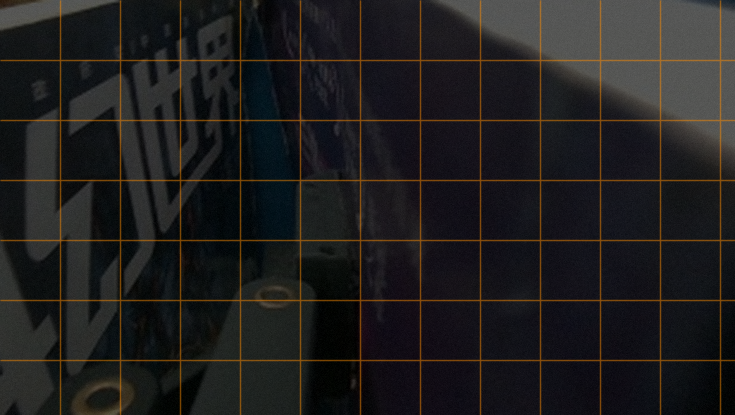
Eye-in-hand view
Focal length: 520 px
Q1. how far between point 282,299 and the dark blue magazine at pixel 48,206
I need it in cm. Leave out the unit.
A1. 3.9

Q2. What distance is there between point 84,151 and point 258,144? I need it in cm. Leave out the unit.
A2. 12.8

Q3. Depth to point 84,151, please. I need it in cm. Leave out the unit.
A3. 8.5

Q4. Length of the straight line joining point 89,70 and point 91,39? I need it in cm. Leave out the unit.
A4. 0.6

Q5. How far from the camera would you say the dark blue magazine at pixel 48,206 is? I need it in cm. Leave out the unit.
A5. 7.5

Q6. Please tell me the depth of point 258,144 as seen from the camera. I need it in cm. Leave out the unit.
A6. 21.1

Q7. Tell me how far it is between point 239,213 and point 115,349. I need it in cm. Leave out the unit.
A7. 9.9

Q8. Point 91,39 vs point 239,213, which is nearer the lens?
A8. point 91,39

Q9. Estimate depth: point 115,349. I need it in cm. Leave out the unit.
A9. 9.8

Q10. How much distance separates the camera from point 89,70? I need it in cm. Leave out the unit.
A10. 8.5

